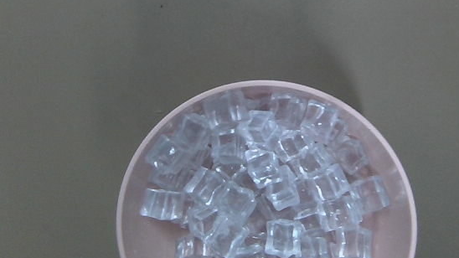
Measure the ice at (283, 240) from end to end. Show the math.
Physical span ≈ 2.7 cm
Opposite edges: (281, 257), (286, 220)
Span in pixels = √((286 - 281)² + (257 - 220)²) = 37 px
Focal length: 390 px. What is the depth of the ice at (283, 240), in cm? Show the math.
Distance = focal length · physical span / span in pixels = 390 · 2.7 / 37 = 28.5 cm
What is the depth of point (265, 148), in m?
0.281
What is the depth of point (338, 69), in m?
0.342
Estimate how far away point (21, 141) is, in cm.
35.5
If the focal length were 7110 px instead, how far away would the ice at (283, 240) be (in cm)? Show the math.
Distance = focal length · physical span / span in pixels = 7110 · 2.7 / 37 = 518.8 cm
